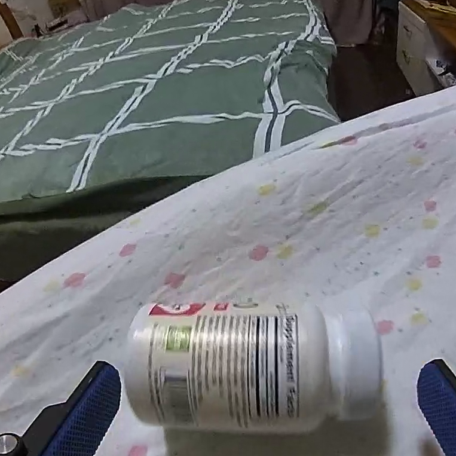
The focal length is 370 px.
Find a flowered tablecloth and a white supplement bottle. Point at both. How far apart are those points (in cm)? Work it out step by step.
Flowered tablecloth: pixel (388, 242), depth ≈ 18.2 cm
White supplement bottle: pixel (250, 366), depth ≈ 10.6 cm
Difference across the image ≈ 8.0 cm
Depth difference = 18.2 - 10.6 = 7.6 cm
Straight-line distance = √(difference across the image² + depth difference²) = √(8.0² + 7.6²) = 11.0 cm
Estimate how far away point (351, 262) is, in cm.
17.6
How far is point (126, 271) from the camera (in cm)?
16.4
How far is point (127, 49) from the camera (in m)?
1.065
